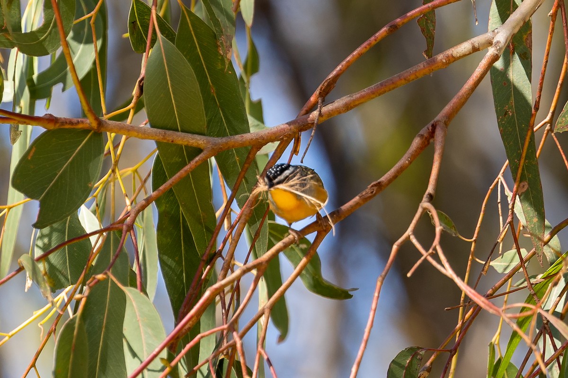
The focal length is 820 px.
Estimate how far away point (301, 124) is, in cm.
52.7
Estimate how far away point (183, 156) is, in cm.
55.9
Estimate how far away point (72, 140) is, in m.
0.53
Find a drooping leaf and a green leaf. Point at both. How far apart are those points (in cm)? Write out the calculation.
Drooping leaf: at (221, 111), depth ≈ 60.9 cm
Green leaf: at (182, 118), depth ≈ 55.7 cm
Gap in the image plane ≈ 2.4 cm
Depth gap = 60.9 - 55.7 = 5.2 cm
Straight-line distance = sqrt(gap in the image plane^2 + depth gap^2) = sqrt(2.4^2 + 5.2^2) = 5.7 cm
